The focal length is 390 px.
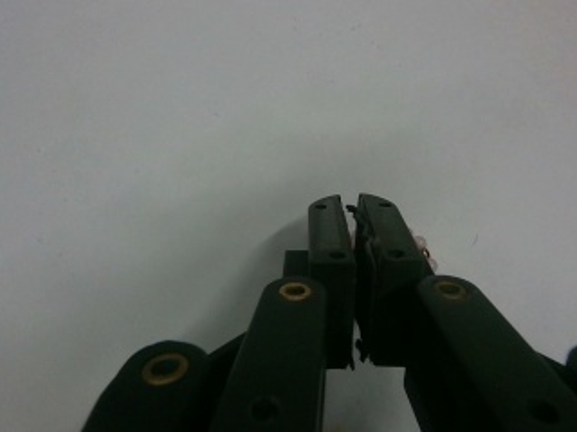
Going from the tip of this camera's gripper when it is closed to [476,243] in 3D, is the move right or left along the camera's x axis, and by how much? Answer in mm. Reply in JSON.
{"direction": "right", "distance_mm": 40}

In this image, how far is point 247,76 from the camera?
5.73 inches

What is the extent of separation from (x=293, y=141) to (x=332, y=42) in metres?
0.05

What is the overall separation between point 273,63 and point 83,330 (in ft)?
0.36

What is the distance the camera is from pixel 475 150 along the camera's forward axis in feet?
0.42

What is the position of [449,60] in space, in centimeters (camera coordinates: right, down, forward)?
(6.2, -6.0, 14.6)

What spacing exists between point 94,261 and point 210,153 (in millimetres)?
48

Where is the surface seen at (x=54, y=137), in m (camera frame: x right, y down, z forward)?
(-0.079, -0.027, 0.137)

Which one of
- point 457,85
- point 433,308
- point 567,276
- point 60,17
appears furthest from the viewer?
point 60,17

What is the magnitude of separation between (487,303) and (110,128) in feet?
0.42

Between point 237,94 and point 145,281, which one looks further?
point 237,94

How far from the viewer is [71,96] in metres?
0.14

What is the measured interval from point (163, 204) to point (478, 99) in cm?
11.5

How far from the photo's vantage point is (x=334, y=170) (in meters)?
0.13

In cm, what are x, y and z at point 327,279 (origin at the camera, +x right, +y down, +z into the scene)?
(0.8, 1.2, 7.5)

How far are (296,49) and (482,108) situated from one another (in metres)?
0.07

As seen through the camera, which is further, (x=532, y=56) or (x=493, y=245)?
(x=532, y=56)

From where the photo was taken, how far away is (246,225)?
0.12 m

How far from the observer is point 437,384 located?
0.06m

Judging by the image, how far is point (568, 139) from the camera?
12.9cm

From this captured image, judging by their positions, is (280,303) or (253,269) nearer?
(280,303)

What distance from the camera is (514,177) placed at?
4.87 inches

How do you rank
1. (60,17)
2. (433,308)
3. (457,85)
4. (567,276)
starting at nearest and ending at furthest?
(433,308)
(567,276)
(457,85)
(60,17)

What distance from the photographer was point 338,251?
7.7cm

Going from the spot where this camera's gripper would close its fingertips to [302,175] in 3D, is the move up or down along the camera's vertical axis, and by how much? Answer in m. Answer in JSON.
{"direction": "up", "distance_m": 0.021}

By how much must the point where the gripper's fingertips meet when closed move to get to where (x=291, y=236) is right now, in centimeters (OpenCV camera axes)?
(-1.6, -0.1, 0.6)

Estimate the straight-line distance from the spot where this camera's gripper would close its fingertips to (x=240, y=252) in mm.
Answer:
31
